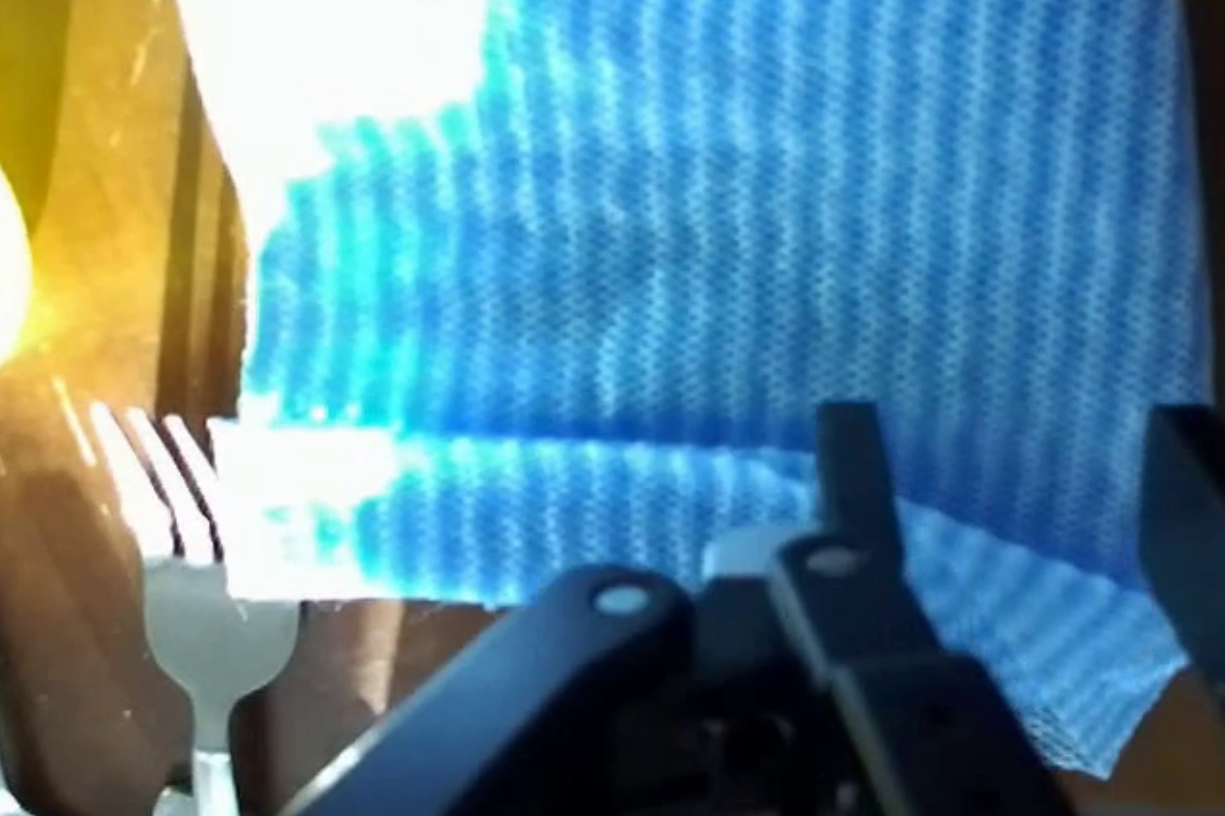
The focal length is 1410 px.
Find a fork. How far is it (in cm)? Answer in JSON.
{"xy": [221, 640], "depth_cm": 24.6}
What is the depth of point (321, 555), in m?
0.20
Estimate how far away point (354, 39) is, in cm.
19.2
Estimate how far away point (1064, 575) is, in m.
0.20
